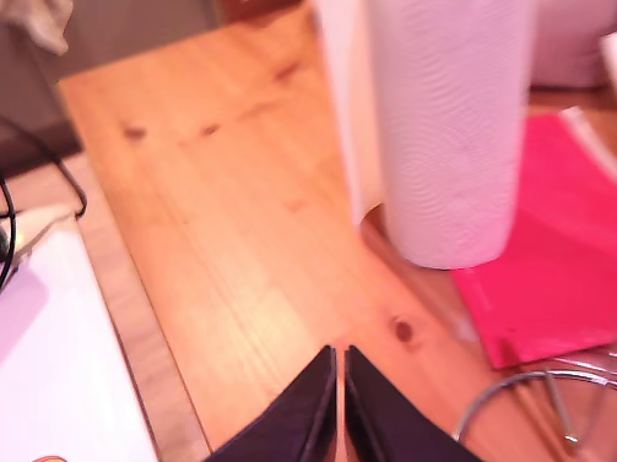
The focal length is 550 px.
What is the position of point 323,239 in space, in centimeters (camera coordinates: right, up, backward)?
(1.2, -0.7, -44.3)

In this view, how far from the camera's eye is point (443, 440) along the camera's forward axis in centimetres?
8.6

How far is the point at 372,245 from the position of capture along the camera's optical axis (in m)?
0.43

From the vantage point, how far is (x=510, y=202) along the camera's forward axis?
38.0cm

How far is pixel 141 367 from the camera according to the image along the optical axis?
1.223 feet

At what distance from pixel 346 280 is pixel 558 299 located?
14.5 cm

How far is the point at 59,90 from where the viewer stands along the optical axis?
0.72 metres

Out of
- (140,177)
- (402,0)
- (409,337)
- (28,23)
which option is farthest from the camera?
(28,23)

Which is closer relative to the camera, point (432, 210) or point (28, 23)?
point (432, 210)

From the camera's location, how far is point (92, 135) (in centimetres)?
61.6

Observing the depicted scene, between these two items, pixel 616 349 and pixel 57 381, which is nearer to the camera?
pixel 616 349

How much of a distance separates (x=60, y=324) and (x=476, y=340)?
0.29m

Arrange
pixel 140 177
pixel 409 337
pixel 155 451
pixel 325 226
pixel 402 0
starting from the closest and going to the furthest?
pixel 402 0
pixel 155 451
pixel 409 337
pixel 325 226
pixel 140 177

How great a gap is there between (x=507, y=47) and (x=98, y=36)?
53.77 inches

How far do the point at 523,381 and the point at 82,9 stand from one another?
4.619ft

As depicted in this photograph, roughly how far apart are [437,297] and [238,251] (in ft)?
0.53

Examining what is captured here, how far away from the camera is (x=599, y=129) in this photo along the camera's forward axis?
50.0cm

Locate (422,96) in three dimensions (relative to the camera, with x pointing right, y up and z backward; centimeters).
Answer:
(6.4, 7.6, -31.2)

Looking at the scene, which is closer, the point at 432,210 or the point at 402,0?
the point at 402,0

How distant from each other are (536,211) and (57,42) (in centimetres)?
131.7

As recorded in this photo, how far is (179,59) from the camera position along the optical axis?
74.1 centimetres

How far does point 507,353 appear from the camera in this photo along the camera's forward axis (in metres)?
0.34

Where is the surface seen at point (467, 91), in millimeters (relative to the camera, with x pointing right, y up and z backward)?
(88, 77, -307)
